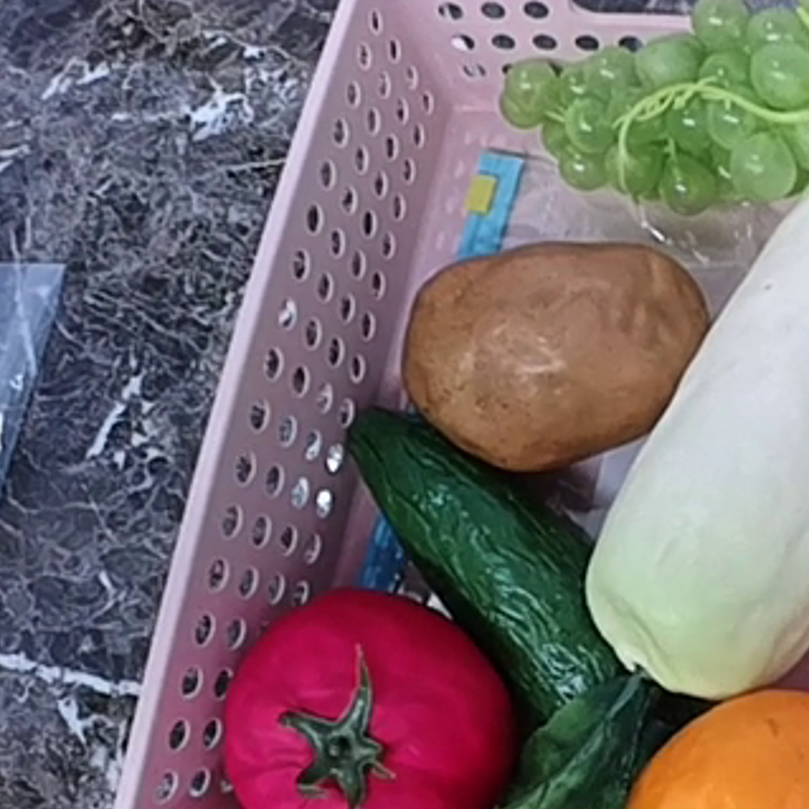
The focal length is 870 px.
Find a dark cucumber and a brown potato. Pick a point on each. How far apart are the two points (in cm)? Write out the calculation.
Dark cucumber: at (505, 564), depth ≈ 23.0 cm
Brown potato: at (551, 348), depth ≈ 22.0 cm
Gap across the image ≈ 5.8 cm
Depth gap = 23.0 - 22.0 = 1.0 cm
Straight-line distance = √(gap across the image² + depth gap²) = √(5.8² + 1.0²) = 5.9 cm
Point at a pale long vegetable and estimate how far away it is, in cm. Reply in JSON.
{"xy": [782, 467], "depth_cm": 17.0}
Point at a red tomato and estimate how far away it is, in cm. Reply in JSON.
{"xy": [371, 721], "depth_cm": 20.4}
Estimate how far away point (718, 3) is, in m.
0.212
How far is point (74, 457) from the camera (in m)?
0.346
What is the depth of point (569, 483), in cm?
26.3
